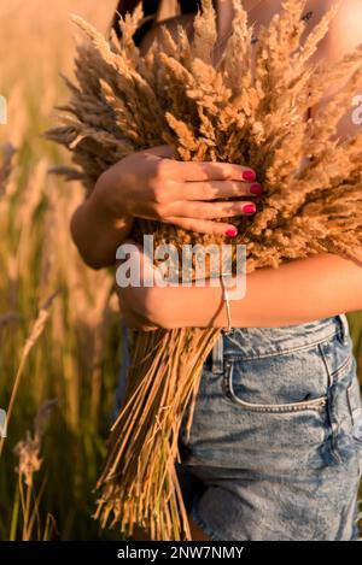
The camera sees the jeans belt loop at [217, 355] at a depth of 4 feet.
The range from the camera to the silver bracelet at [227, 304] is 4 feet.
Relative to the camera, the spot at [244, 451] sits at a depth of 4 feet.
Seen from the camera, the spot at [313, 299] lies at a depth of 4 feet.
